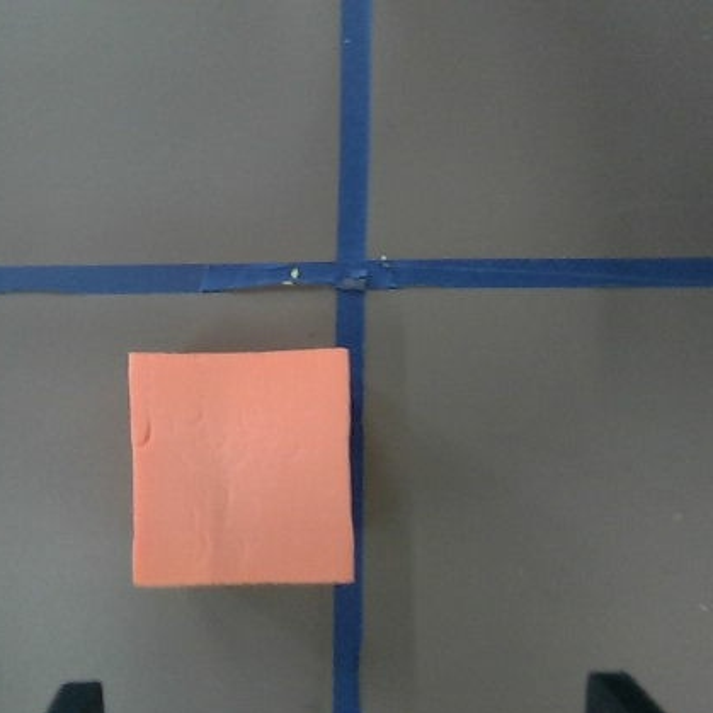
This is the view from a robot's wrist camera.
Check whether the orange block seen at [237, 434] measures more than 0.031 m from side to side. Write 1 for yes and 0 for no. 1
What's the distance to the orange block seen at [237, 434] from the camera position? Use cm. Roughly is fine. approx. 22 cm
